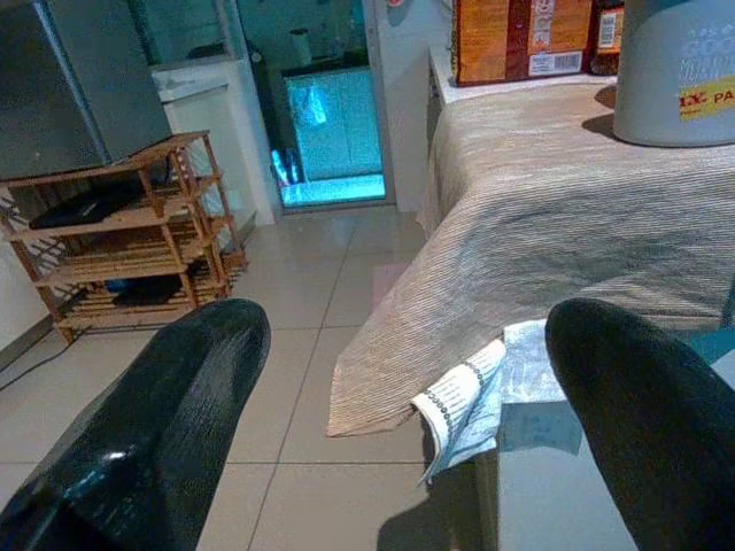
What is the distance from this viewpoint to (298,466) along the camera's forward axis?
100.4 centimetres

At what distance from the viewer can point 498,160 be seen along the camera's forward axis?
11.38 inches

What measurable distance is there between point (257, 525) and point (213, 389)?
3.169 feet

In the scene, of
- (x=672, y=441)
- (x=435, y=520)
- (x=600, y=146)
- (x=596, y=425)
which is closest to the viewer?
(x=672, y=441)

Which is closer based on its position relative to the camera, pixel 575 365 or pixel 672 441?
pixel 672 441

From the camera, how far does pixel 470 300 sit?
0.266 m

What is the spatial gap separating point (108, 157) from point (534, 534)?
1.327 metres

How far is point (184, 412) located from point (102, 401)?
1.1 cm

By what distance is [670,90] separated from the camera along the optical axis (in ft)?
0.821

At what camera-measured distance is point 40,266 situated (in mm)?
1501

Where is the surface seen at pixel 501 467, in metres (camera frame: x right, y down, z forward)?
(0.107, 0.158, 0.384)

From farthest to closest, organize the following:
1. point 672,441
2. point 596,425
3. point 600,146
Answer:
1. point 600,146
2. point 596,425
3. point 672,441

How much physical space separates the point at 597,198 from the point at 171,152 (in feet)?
4.532

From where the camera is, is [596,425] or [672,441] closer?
[672,441]

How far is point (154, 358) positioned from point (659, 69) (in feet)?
0.943

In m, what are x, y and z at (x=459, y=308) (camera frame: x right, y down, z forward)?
(0.049, 0.018, 0.262)

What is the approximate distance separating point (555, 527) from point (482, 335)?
0.813 ft

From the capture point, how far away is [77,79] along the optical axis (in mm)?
1171

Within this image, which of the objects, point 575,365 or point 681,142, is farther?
point 681,142

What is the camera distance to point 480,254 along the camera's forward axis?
0.848 ft

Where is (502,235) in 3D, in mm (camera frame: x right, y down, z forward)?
(72, -23, 257)

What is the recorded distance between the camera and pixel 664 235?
0.248 m

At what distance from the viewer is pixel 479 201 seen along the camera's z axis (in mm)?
252
